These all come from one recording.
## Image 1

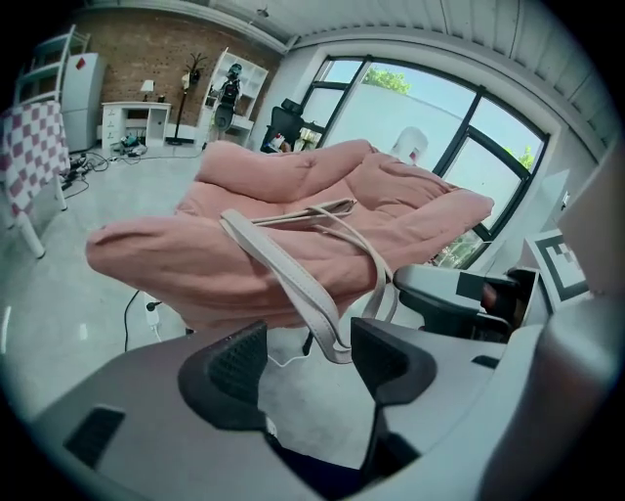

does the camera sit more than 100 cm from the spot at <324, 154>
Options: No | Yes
No
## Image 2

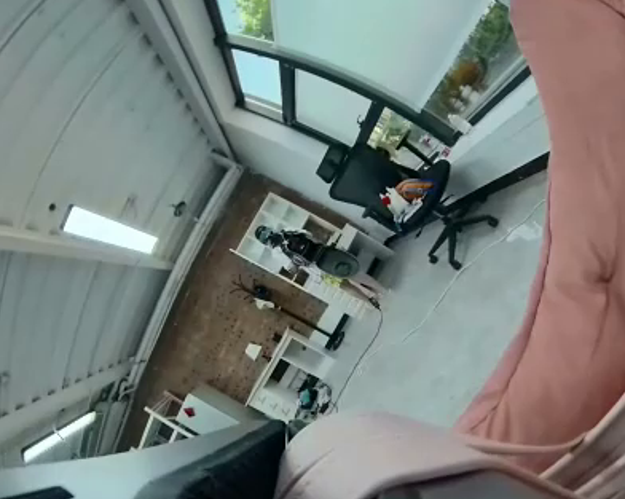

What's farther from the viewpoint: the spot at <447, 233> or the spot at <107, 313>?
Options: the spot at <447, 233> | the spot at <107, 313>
the spot at <107, 313>
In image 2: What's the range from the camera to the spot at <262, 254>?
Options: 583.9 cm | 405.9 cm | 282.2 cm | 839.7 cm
405.9 cm
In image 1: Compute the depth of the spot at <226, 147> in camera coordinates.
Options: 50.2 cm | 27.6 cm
50.2 cm
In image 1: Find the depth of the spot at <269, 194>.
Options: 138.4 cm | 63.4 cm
63.4 cm
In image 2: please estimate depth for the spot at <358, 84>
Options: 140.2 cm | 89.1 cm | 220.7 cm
220.7 cm
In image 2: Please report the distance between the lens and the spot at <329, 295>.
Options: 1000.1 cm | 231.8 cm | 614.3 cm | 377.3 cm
377.3 cm
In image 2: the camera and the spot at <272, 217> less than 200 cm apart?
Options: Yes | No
No
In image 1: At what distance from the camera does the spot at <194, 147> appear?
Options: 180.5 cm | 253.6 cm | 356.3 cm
253.6 cm
